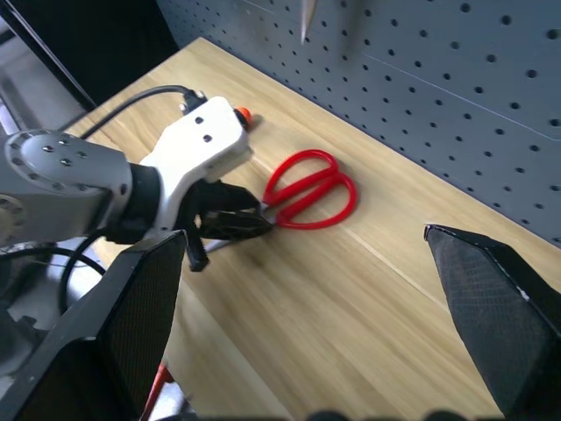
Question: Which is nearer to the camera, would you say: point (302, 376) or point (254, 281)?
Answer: Point (302, 376).

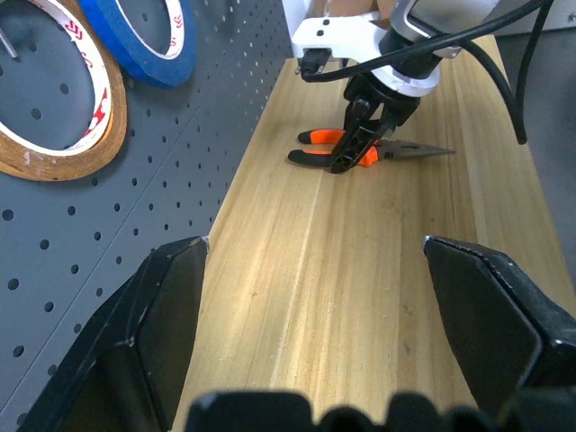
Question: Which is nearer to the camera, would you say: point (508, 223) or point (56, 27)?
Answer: Point (56, 27).

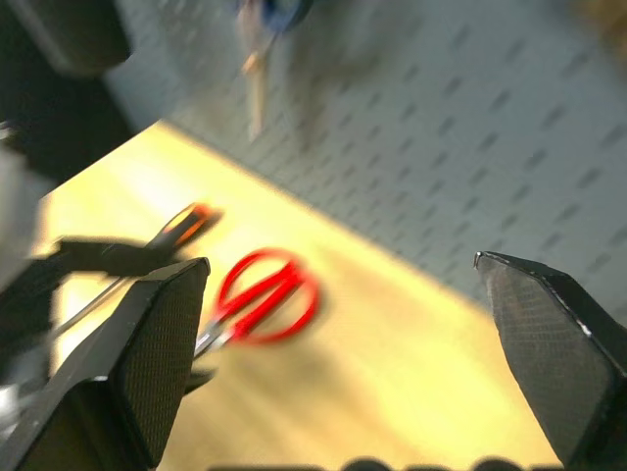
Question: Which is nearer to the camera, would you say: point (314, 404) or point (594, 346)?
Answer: Point (594, 346).

